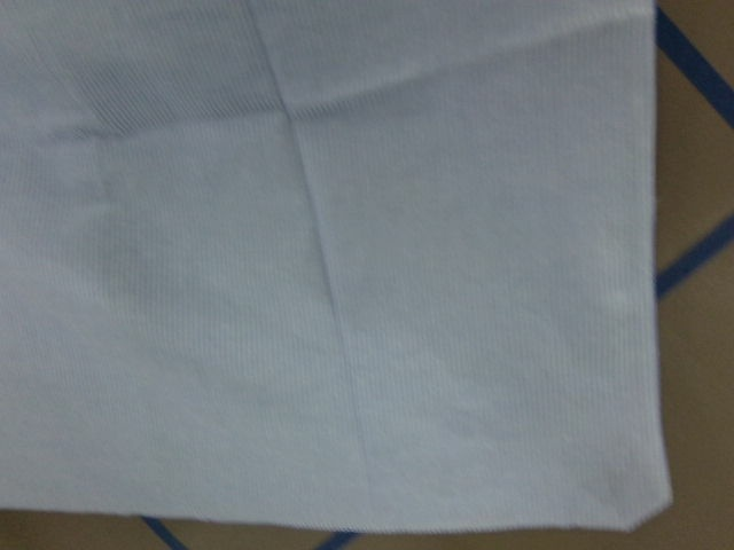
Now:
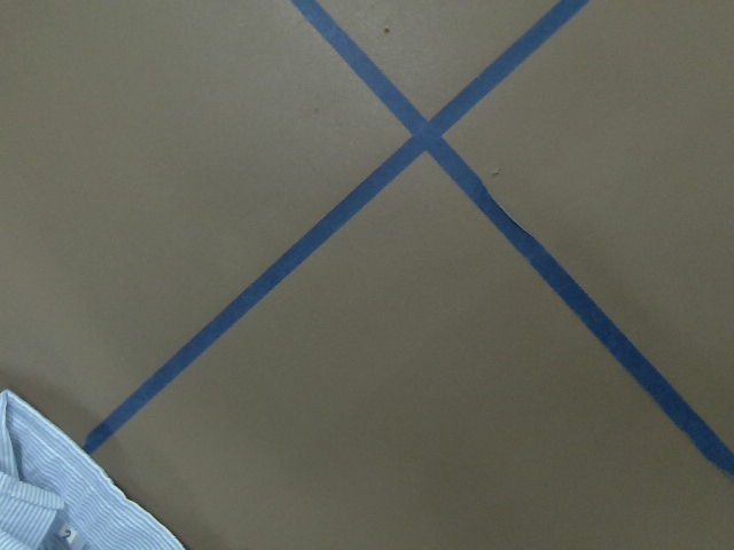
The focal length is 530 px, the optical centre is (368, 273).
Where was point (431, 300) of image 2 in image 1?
out of view
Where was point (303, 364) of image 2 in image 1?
out of view
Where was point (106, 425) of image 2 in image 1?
out of view
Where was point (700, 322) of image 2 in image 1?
out of view
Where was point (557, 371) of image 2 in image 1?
out of view
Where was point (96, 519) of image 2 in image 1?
out of view
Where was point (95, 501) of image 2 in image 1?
out of view
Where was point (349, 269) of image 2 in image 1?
out of view
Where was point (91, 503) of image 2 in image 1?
out of view
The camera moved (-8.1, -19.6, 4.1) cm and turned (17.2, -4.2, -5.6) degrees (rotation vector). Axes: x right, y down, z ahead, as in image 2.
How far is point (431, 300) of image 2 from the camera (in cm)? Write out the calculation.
Same point in image 1: out of view, so can't triangulate
Estimated depth ≈ 25.9 cm
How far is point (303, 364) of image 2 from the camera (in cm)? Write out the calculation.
Same point in image 1: out of view, so can't triangulate
Estimated depth ≈ 27.1 cm
